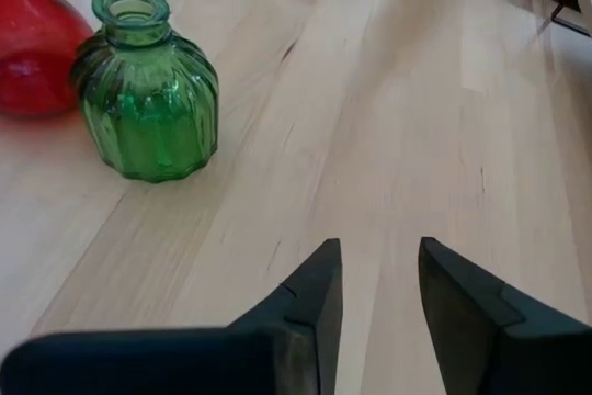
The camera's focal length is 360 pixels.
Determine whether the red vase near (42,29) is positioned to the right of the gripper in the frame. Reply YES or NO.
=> NO
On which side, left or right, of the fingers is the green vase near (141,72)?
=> To line up with the green vase near (141,72), the gripper must shift left.
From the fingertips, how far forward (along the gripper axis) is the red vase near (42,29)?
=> The gripper's remaining advance to be level with the red vase near (42,29) is 9.2 centimetres.
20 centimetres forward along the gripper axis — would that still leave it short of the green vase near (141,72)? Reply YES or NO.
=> NO
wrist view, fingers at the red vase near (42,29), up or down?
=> To face the red vase near (42,29) head-on, the arm should shift in its camera frame up.
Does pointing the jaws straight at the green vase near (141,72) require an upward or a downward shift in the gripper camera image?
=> Judging by the wrist camera, the tool tip reaches alignment with the green vase near (141,72) by moving up.
